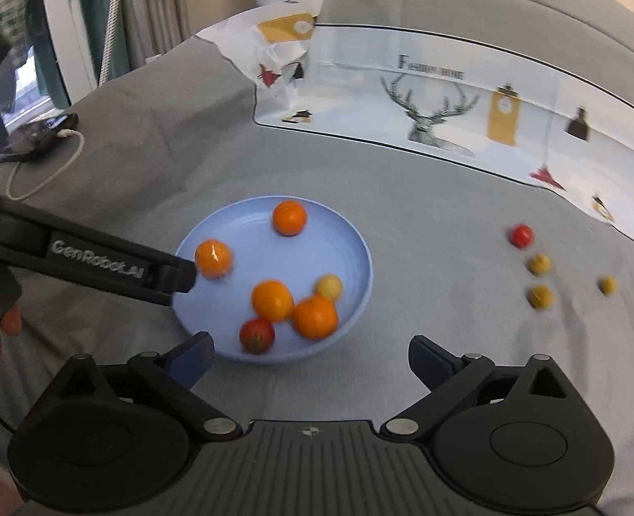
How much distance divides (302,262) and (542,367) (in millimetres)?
260

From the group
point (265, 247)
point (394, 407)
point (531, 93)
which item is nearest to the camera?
point (394, 407)

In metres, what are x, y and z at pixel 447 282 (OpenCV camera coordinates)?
(0.139, 0.025, 0.309)

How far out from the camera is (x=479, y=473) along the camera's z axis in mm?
39

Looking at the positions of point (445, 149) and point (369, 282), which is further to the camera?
point (445, 149)

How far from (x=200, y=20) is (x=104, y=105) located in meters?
0.745

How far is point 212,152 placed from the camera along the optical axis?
1.422 ft

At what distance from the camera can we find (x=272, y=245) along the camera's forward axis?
333 millimetres

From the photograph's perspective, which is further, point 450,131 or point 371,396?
point 450,131

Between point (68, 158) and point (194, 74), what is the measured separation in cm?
23.7

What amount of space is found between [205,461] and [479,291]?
319 millimetres

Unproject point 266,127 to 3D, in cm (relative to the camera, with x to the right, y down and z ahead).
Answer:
(-9.0, -23.5, 51.9)

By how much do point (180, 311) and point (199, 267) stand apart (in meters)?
0.051

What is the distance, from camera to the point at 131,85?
0.315 m

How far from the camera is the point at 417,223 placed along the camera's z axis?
36.6 centimetres

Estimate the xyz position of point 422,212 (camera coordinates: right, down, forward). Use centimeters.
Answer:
(13.4, -5.8, 37.8)

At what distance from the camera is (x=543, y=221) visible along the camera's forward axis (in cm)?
36.6

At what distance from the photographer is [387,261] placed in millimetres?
328

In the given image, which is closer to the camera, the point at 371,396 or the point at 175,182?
the point at 371,396

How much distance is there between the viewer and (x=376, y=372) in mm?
246

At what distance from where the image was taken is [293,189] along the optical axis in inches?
15.93

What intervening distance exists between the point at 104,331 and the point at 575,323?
516mm

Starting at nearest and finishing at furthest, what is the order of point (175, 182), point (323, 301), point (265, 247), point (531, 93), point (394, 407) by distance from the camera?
point (394, 407)
point (323, 301)
point (265, 247)
point (175, 182)
point (531, 93)
